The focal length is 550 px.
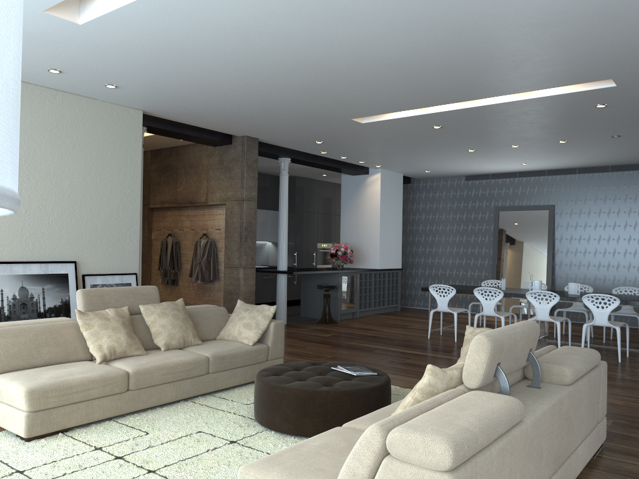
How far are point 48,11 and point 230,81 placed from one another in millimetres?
1892

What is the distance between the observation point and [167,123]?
7.49 meters

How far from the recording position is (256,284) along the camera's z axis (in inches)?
460

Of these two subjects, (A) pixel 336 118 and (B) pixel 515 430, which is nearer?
(B) pixel 515 430

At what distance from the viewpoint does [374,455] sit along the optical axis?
6.53 ft

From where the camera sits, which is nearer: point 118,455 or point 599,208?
point 118,455

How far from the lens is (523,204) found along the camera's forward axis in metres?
11.3

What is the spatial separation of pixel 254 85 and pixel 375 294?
658cm

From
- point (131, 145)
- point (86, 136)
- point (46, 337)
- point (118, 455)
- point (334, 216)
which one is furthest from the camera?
point (334, 216)

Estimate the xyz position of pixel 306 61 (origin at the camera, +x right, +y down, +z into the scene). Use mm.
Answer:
(-120, -1589, 4937)

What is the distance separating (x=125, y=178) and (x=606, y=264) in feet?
28.4

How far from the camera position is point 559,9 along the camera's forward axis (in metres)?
3.79

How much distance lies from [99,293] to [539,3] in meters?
4.10

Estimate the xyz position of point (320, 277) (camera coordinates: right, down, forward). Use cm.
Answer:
(2, 73, 1051)

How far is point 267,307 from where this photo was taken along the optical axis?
18.4 ft

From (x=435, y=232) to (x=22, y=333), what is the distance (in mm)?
9700

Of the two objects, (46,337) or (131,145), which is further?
(131,145)

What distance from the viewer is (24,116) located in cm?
572

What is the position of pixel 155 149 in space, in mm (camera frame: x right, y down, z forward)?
(-2840, -1552, 9594)

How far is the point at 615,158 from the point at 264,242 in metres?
7.44

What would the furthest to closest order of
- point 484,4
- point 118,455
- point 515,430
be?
point 484,4, point 118,455, point 515,430

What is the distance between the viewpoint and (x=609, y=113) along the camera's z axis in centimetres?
657

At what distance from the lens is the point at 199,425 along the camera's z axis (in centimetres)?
405
